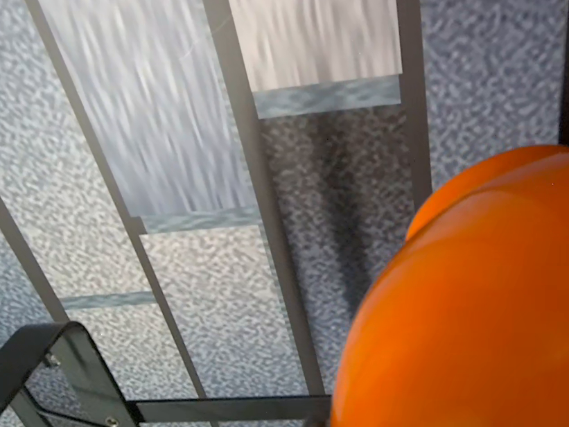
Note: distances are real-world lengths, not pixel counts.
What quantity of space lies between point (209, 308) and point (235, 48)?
0.178 metres

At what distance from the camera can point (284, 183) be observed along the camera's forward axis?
276 mm

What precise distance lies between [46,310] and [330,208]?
9.15 inches

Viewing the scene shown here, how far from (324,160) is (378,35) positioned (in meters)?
0.072

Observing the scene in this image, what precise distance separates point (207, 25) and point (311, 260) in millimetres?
147

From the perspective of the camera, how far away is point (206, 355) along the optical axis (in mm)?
372

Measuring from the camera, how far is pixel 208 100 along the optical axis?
258 mm

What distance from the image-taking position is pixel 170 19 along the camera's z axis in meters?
0.238

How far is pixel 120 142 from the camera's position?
0.283m

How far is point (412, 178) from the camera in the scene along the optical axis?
0.257 meters

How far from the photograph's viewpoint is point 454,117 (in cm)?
23.2

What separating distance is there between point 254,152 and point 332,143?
45 millimetres

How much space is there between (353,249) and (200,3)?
159 mm

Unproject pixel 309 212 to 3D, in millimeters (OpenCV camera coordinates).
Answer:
(17, -1, 284)

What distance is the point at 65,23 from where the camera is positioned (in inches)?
9.85

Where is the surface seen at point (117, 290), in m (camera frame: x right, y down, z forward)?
(-0.114, 0.049, 0.351)

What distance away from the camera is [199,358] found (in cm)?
37.6

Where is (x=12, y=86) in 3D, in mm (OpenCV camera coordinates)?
(-149, -68, 276)
